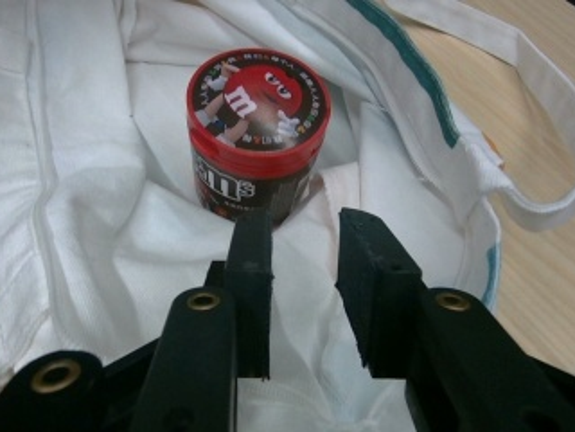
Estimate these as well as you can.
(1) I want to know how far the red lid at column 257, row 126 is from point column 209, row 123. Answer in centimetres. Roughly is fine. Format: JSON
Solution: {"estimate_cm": 2}
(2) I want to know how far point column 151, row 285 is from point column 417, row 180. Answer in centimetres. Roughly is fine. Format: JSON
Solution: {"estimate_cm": 14}
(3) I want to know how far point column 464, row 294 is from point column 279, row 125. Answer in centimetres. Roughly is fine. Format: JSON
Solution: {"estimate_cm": 11}
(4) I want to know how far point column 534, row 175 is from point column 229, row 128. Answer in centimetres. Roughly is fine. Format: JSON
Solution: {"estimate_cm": 23}
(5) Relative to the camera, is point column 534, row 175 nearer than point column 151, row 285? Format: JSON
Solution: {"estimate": false}
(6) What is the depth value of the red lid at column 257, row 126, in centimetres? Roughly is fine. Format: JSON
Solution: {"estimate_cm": 16}
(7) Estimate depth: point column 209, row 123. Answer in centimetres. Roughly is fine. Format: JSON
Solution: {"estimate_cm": 16}
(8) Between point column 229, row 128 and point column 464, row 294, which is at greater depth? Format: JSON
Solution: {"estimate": "point column 229, row 128"}
